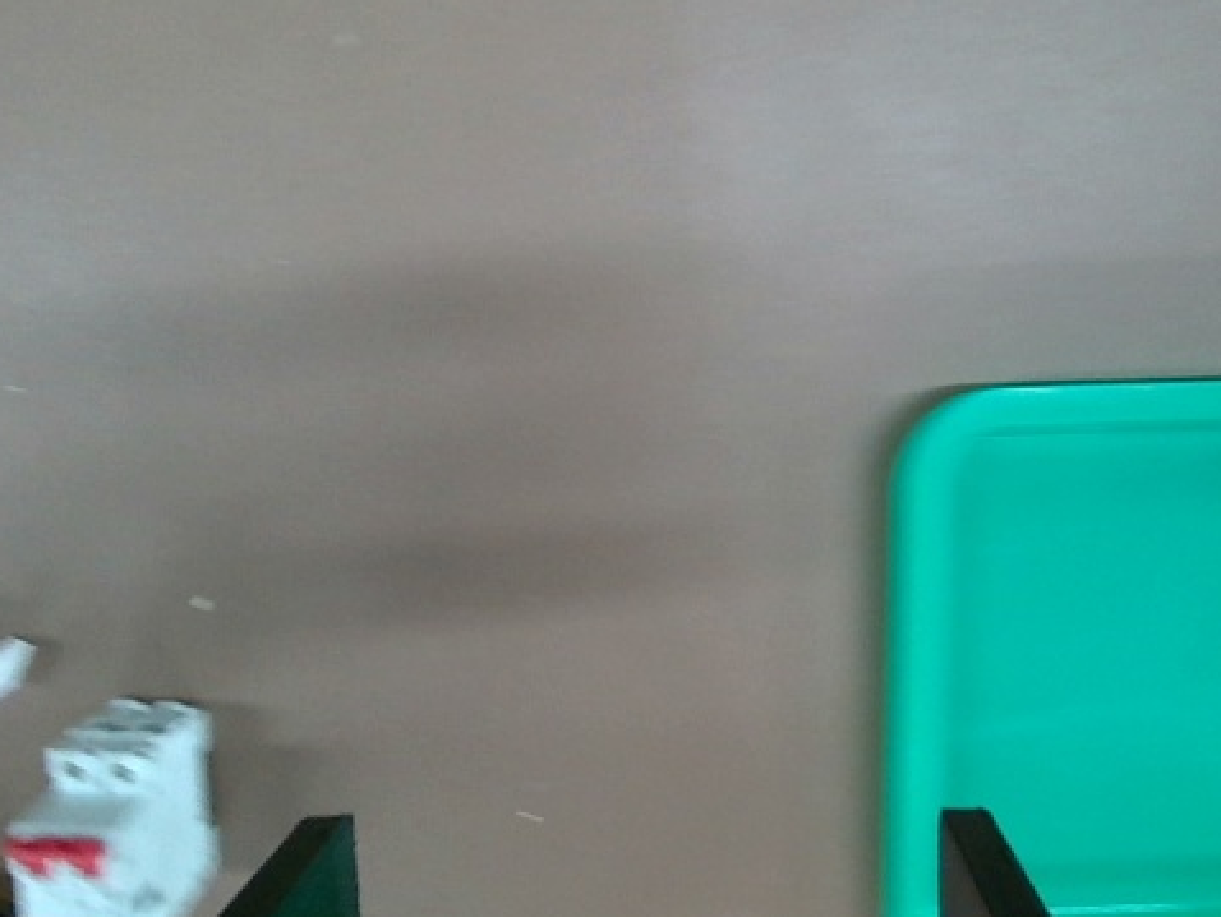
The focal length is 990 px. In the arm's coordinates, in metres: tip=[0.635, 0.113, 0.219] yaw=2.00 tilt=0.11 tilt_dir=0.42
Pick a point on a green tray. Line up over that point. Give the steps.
Green tray: at (1209, 616)
Where the gripper would land: (680, 494)
Gap right in the image ≈ 0.213 m
Gap up in the image ≈ -0.054 m
Image right, in the arm's axes = (cos(yaw), sin(yaw)) = (cos(2.00), sin(2.00)) = (-0.416, 0.909)
Image up, in the arm's axes = (-sin(yaw), cos(yaw)) = (-0.909, -0.416)
Move = gap right × image right + gap up × image up = 0.213 × (-0.416, 0.909) + (-0.054) × (-0.909, -0.416) = (-0.040, 0.216) m
New position = tip + move = (0.635, 0.113) + (-0.040, 0.216) = (0.595, 0.329) m
Distance to move = √((-0.040)² + 0.216²) = 0.220 m
Lined up before the move (within 0.02 m)? 0.220 ≥ 0.02, so no
